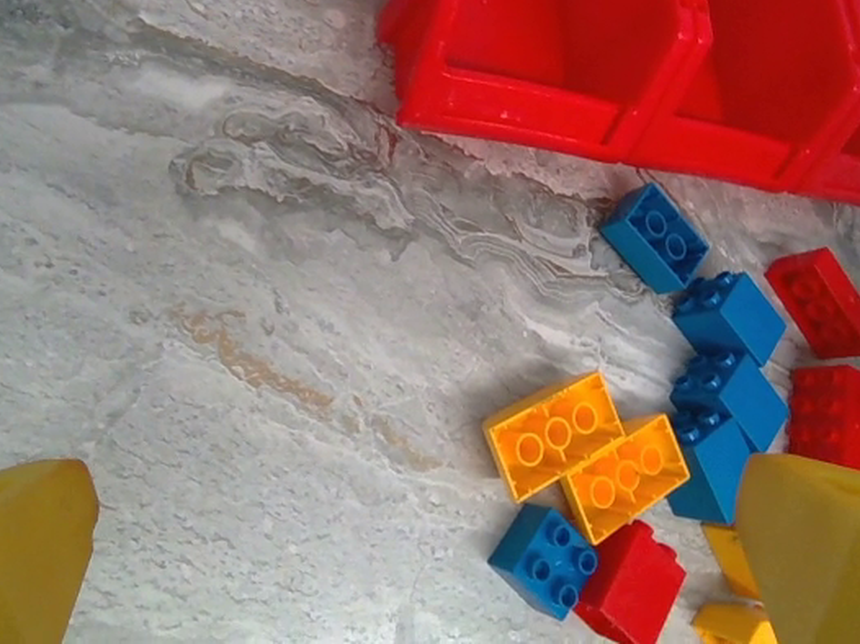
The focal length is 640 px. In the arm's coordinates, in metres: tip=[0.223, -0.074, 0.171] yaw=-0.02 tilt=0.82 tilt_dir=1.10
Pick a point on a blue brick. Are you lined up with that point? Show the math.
Blue brick: pixel (543, 556)
Spot straight below the gripper: (229, 456)
Offset right in the picture ≈ 0.124 m
Offset up in the picture ≈ -0.041 m
Picture right, in the arm's axes = (cos(yaw), sin(yaw)) = (cos(-0.02), sin(-0.02)) = (1.000, -0.020)
Picture up, in the arm's axes = (-sin(yaw), cos(yaw)) = (0.020, 1.000)
Move = offset right × picture right + offset up × picture up = 0.124 × (1.000, -0.020) + (-0.041) × (0.020, 1.000) = (0.123, -0.043) m
Target = tip + move = (0.223, -0.074) + (0.123, -0.043) = (0.346, -0.117) m
Distance to move = √(0.123² + (-0.043)²) = 0.130 m
Lined up (within 0.02 m)? 0.130 ≥ 0.02, so no
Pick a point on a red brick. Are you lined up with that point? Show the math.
Red brick: pixel (633, 581)
Spot straight below the gripper: (229, 456)
Offset right in the picture ≈ 0.160 m
Offset up in the picture ≈ -0.051 m
Picture right, in the arm's axes = (cos(yaw), sin(yaw)) = (cos(-0.02), sin(-0.02)) = (1.000, -0.020)
Picture up, in the arm's axes = (-sin(yaw), cos(yaw)) = (0.020, 1.000)
Move = offset right × picture right + offset up × picture up = 0.160 × (1.000, -0.020) + (-0.051) × (0.020, 1.000) = (0.159, -0.054) m
Target = tip + move = (0.223, -0.074) + (0.159, -0.054) = (0.382, -0.128) m
Distance to move = √(0.159² + (-0.054)²) = 0.168 m
Lined up (within 0.02 m)? 0.168 ≥ 0.02, so no
